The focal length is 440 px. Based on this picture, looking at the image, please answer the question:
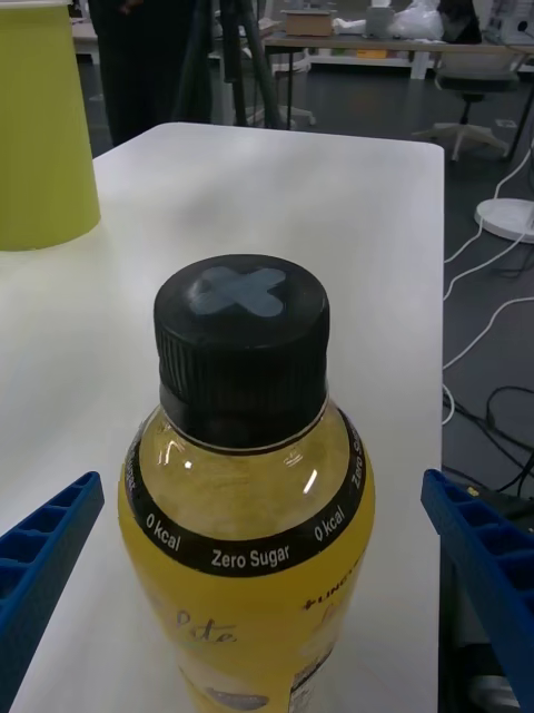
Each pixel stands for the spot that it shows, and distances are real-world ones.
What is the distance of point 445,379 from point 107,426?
4.291 feet

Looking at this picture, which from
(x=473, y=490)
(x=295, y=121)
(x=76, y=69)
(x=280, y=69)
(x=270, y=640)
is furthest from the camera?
(x=295, y=121)

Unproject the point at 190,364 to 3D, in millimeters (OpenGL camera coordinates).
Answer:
(-12, -1, -69)

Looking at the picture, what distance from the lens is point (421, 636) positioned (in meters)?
0.218

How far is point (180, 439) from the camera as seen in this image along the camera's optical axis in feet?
0.280

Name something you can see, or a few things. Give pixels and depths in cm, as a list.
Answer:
- ribbed black screw cap (241, 329): 6.8 cm

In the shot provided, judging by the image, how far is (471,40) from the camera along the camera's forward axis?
91.16 inches

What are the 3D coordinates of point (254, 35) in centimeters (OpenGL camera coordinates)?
(-3.6, 106.4, -142.4)

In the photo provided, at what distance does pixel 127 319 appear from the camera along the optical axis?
41.9 centimetres

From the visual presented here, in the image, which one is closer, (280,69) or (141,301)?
(141,301)

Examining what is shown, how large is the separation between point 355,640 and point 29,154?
0.520m

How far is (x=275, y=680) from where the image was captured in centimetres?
12.1

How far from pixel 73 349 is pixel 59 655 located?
0.242m

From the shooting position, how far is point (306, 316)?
7.1 centimetres

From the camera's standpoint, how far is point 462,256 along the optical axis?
80.36 inches

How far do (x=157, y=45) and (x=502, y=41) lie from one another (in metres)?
1.824

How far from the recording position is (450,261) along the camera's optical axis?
2.012 meters

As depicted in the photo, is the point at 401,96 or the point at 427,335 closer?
the point at 427,335
